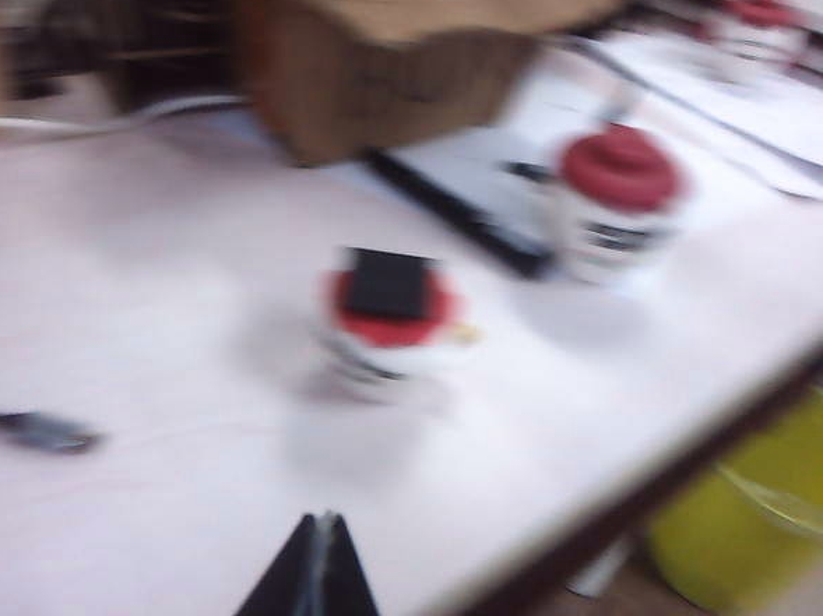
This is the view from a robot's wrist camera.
Quick one: lateral offset from the jaws to the brown paper box at (324, 71)?
left 29 millimeters

if the hand moves 370 millimeters straight ahead, does it still fall short of the red cap at (616, 168)
no

How should I move, left or right, to get my gripper in line with the red cap at (616, 168)?
right

Looking at this wrist-camera photo, should the end effector go up or down to be pointed right at the brown paper box at (324, 71)?
up

From the tips of the fingers, how far forward along the approach axis is the brown paper box at (324, 71)?
301 millimeters

